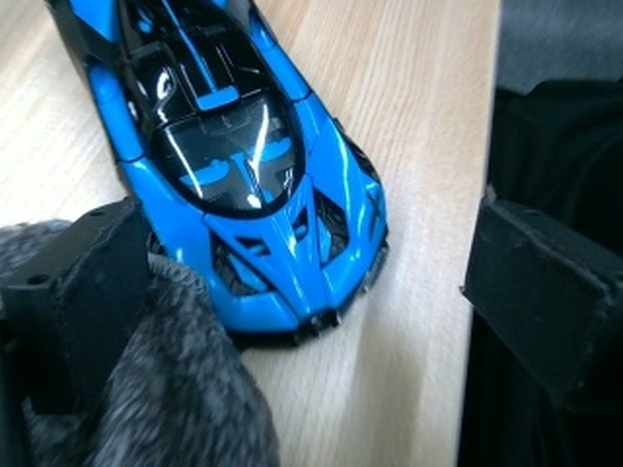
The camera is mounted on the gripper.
Hey, which is nearer the camera, point column 115, row 401 or point column 228, row 162?

Point column 115, row 401.

What's the range from the camera to point column 219, row 376, in centimetres?

Approx. 9.6 cm.

How much distance lies between point column 69, row 172 and point column 291, row 174, point to point, in centimetres?

Approx. 7.9 cm.

How far from the camera would you say point column 69, row 172 is, in centimetres?

Approx. 13.6 cm.

Tell me the distance from the camera to point column 291, row 174. In centimetres, please.

Approx. 11.5 cm.

Which has the lower depth value, point column 261, row 111 or point column 113, row 218?

Point column 113, row 218.

